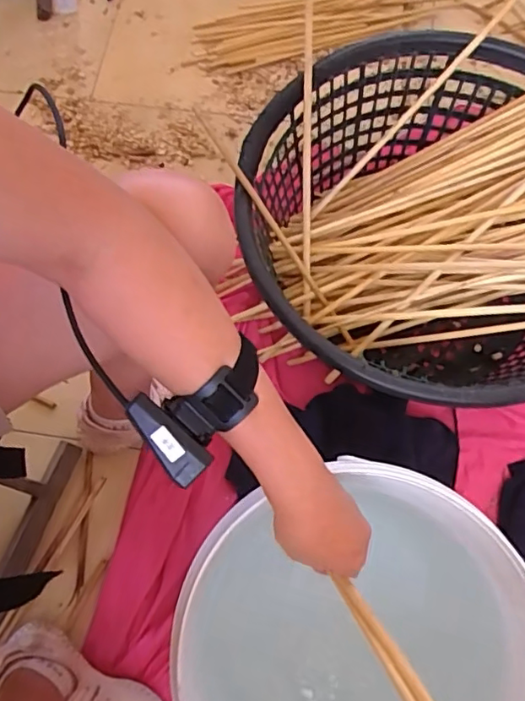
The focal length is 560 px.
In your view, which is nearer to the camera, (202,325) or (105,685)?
(202,325)

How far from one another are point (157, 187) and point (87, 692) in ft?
1.844

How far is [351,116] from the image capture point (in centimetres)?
81.6

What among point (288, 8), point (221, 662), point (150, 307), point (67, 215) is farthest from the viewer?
point (288, 8)

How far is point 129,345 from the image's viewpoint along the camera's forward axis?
368 millimetres

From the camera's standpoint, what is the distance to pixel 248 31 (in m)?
1.019

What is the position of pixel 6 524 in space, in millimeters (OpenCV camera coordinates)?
(-338, 229, 729)

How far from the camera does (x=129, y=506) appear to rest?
0.727 metres

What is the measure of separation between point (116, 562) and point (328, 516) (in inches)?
16.30

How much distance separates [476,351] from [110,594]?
597 mm

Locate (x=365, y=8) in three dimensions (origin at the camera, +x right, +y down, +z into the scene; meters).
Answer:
(0.187, -0.625, 1.030)

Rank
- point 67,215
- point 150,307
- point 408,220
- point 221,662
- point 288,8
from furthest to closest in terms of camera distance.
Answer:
point 288,8
point 408,220
point 221,662
point 150,307
point 67,215

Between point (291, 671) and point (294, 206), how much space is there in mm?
613

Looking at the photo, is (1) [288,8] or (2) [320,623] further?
(1) [288,8]

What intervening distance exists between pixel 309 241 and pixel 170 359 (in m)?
0.439

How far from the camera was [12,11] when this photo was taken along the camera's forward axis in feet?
3.686

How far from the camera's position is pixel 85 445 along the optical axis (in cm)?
77.6

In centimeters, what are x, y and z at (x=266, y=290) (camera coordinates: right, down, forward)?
(0.3, -6.6, 62.5)

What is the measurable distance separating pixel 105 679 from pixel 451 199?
73.5cm

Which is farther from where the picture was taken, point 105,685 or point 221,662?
point 105,685

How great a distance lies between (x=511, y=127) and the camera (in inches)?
29.33

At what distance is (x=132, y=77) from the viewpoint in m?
1.015

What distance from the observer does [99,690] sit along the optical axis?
643mm
